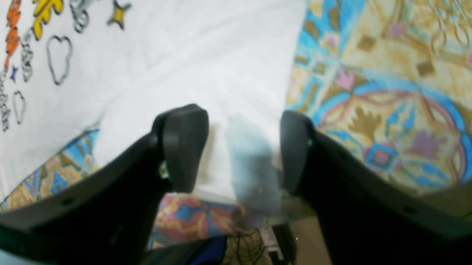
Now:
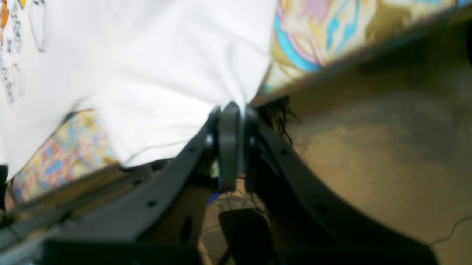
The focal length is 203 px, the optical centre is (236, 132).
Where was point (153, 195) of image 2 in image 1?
on the gripper
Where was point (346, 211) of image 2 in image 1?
on the gripper
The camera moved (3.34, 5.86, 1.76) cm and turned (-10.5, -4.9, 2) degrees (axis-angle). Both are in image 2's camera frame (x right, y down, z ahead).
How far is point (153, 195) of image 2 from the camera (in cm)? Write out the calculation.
Match in image 1: it moves with the camera, so can't triangulate
Estimated depth: about 6.2 cm
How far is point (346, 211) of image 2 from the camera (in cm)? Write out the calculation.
Match in image 1: it moves with the camera, so can't triangulate
Estimated depth: about 5.5 cm
